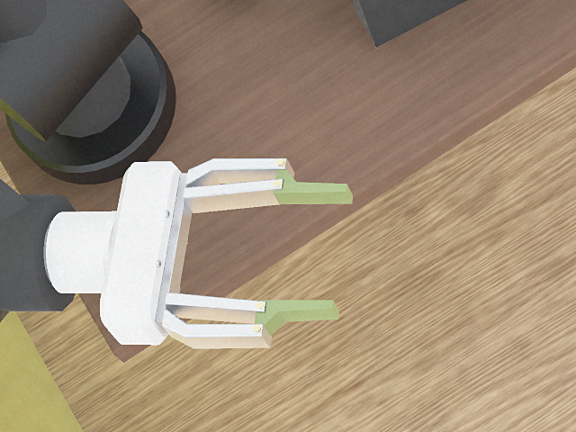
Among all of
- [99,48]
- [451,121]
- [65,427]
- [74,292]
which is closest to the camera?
[74,292]

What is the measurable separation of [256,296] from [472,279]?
9.86 inches

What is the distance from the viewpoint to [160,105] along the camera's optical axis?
1257 mm

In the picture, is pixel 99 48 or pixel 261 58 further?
pixel 261 58

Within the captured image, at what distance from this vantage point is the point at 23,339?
77.46 inches

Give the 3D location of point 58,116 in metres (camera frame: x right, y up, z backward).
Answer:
(-0.158, 0.068, -1.164)

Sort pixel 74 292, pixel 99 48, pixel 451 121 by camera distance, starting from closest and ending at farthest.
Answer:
pixel 74 292 < pixel 99 48 < pixel 451 121

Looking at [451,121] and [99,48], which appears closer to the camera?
[99,48]

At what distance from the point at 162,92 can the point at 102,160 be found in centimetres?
6.8

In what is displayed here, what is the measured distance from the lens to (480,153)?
1974 mm

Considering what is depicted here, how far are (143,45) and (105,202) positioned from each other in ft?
0.399

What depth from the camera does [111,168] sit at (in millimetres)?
1257

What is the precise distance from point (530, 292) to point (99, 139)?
0.787m

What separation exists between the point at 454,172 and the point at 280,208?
75.3 centimetres

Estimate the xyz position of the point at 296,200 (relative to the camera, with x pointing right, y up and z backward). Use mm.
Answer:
(5, 10, -1047)

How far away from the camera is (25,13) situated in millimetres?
1125

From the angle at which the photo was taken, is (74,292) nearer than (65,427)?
Yes

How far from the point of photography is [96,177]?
1267 mm

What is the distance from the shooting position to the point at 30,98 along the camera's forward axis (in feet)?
3.734

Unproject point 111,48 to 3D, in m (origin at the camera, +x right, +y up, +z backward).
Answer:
(-0.122, 0.115, -1.165)

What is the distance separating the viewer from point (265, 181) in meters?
1.044

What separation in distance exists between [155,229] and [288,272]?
946 millimetres

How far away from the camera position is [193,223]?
1258 mm
